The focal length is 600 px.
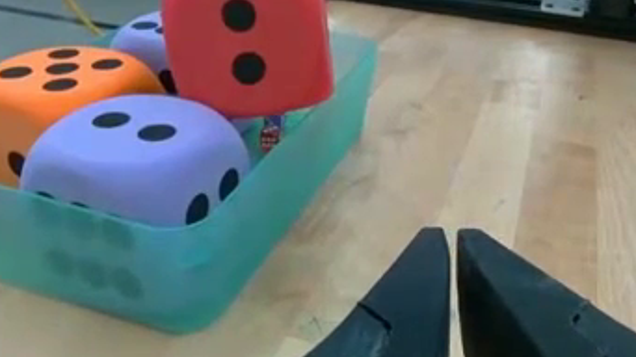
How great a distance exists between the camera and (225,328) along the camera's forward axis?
29.3cm

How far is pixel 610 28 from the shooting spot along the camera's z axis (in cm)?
64.8

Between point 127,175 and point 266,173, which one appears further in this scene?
point 266,173

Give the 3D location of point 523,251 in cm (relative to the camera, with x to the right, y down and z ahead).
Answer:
(11.7, 4.2, 33.4)

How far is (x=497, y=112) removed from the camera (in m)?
0.487

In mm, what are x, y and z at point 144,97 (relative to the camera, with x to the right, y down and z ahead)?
(-86, -41, 312)

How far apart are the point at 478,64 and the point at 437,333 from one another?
0.545 meters

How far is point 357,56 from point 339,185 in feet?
0.315

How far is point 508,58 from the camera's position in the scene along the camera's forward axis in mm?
592

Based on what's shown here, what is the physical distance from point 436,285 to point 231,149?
0.226 metres

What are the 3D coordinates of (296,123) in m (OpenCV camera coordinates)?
(-0.011, -0.032, 0.353)

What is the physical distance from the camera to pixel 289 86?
311mm

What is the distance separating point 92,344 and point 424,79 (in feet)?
1.195

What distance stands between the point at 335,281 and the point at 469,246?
228mm

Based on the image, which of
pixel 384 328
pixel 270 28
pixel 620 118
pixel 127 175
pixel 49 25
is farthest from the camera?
pixel 49 25

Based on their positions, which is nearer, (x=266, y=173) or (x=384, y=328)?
(x=384, y=328)

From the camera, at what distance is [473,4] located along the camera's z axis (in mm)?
702

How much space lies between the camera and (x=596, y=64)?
580mm

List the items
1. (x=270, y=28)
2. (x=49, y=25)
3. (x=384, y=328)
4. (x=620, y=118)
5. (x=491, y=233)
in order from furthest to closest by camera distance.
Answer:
(x=49, y=25)
(x=620, y=118)
(x=491, y=233)
(x=270, y=28)
(x=384, y=328)

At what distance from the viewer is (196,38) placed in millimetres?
304

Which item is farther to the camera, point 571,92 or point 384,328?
point 571,92

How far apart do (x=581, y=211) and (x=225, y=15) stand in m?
0.244

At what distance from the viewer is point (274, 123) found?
345 mm
